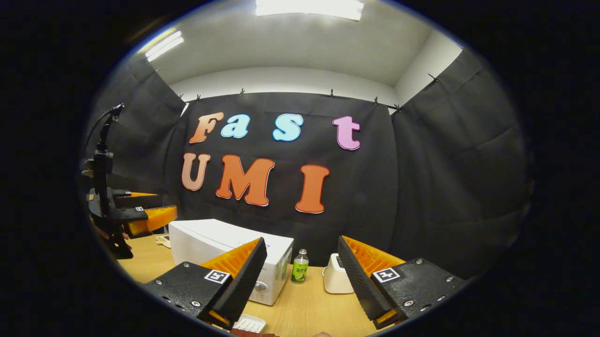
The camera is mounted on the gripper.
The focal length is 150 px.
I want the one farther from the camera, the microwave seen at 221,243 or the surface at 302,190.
surface at 302,190

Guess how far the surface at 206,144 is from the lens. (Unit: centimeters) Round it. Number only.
93

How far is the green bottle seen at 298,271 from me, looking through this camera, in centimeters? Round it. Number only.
51

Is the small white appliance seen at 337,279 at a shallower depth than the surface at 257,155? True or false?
True.

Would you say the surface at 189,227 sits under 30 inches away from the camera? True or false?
True.

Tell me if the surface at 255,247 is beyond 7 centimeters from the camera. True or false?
True.

